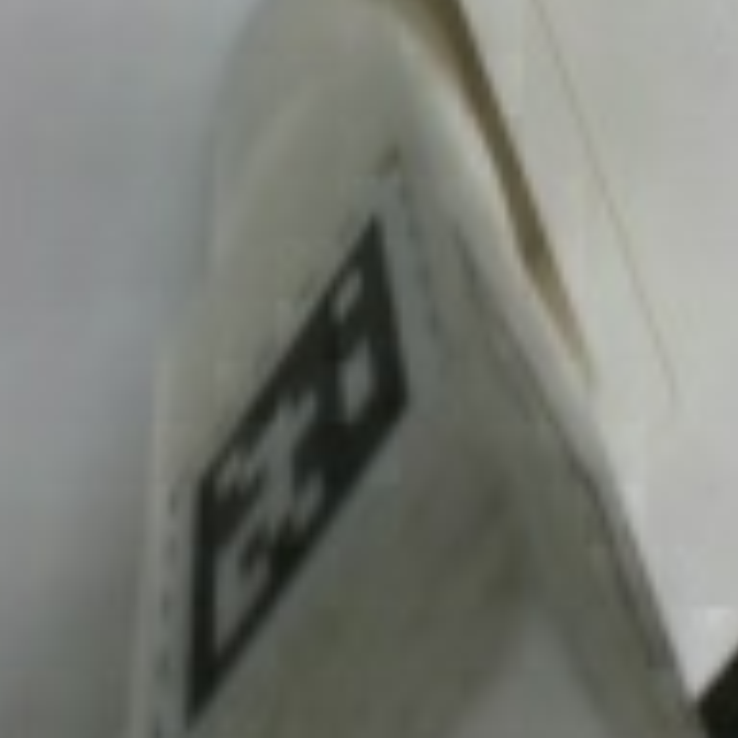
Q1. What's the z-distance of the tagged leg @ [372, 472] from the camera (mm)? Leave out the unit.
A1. 81

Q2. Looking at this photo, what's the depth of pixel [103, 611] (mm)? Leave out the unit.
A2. 164

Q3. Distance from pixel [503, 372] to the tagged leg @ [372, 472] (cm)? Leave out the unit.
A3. 1.0

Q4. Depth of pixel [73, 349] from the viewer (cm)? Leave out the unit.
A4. 15.5

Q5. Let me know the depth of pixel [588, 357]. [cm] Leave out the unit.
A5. 13.6

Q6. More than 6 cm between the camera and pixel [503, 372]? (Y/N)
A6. Y

